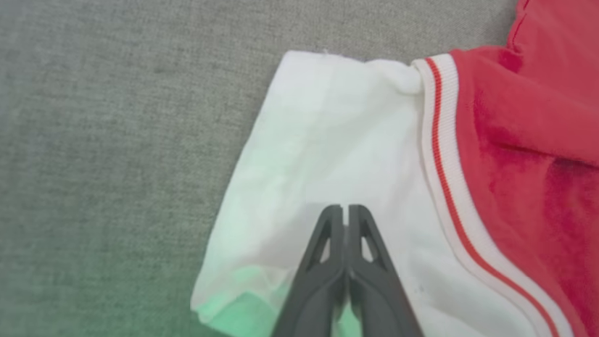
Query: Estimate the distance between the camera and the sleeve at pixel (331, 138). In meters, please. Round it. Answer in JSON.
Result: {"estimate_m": 0.11}
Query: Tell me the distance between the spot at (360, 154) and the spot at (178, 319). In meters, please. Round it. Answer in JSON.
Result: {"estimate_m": 0.07}
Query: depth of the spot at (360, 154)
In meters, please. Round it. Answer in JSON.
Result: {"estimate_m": 0.11}
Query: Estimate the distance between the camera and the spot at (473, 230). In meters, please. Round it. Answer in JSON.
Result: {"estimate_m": 0.11}
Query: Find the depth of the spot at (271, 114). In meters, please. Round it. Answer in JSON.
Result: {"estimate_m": 0.11}
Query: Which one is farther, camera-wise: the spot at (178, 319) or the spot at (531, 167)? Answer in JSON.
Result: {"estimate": "spot at (531, 167)"}
